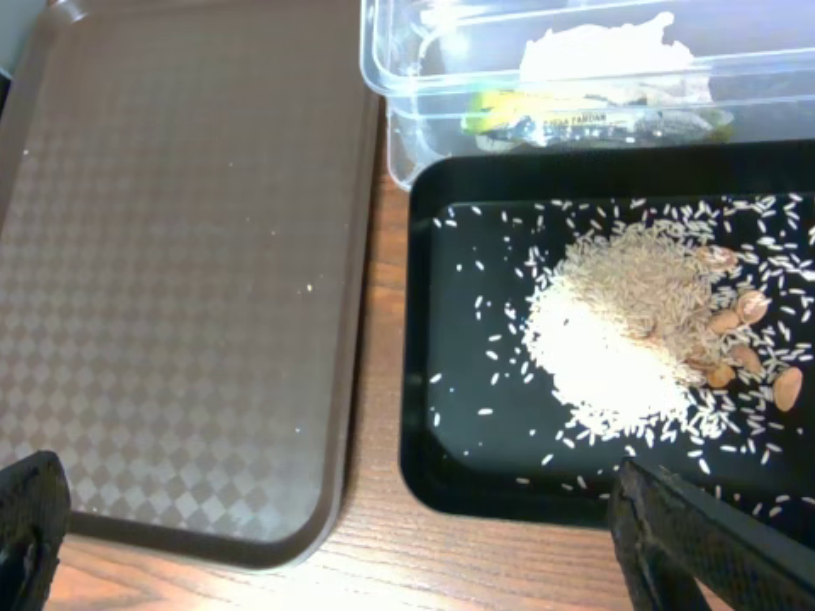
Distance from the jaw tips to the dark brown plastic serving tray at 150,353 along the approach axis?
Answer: Around 24.1 cm to go.
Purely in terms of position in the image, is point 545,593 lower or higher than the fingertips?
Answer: In the image, point 545,593 appears lower than the fingertips.
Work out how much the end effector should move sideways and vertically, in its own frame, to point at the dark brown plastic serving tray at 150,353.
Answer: Go 12.0 cm left and 10.8 cm down.
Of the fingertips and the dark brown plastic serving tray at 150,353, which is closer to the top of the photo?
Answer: The dark brown plastic serving tray at 150,353 is closer to the top edge than the fingertips.
